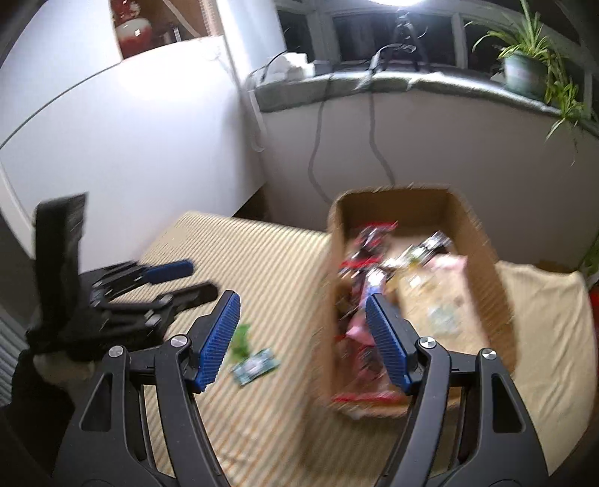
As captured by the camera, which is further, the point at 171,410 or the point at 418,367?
the point at 418,367

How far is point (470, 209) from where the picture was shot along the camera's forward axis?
0.480 meters

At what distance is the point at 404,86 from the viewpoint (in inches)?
14.66

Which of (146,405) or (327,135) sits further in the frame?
(327,135)

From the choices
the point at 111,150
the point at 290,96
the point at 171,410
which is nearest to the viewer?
the point at 171,410

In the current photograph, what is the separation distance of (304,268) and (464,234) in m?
0.215

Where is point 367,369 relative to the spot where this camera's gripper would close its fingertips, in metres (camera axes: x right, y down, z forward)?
(0.053, 0.072, 0.031)

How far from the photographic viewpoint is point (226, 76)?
504mm

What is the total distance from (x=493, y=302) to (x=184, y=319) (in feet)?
1.219

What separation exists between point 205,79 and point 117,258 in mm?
474

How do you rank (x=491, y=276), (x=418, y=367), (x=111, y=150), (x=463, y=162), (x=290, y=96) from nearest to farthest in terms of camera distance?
(x=418, y=367), (x=491, y=276), (x=111, y=150), (x=463, y=162), (x=290, y=96)

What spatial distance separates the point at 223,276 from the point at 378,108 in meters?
0.459

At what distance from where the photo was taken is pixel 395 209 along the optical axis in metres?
0.303

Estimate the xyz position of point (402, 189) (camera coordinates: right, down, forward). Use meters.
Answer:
(0.136, -0.063, 0.285)

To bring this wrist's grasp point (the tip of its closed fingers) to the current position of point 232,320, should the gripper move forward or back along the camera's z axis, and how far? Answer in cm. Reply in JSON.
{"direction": "back", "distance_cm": 2.5}

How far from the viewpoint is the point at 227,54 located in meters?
0.473

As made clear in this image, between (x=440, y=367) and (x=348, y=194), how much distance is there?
10.48 inches

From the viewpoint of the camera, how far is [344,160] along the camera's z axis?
568 mm

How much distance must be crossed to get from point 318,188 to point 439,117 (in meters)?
0.396

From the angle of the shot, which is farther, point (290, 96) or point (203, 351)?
point (290, 96)

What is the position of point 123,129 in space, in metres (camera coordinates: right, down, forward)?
(-0.355, -0.214, 0.320)

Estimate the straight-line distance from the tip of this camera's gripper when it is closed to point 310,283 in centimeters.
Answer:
15.8

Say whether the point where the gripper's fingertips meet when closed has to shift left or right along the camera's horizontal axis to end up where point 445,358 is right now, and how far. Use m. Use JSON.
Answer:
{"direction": "right", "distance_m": 0.050}

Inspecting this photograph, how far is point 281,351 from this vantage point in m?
0.226

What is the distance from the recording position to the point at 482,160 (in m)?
0.385

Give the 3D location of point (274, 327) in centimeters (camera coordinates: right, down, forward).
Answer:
(-3.0, 10.4, 25.0)

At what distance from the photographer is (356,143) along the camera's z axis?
1.703 feet
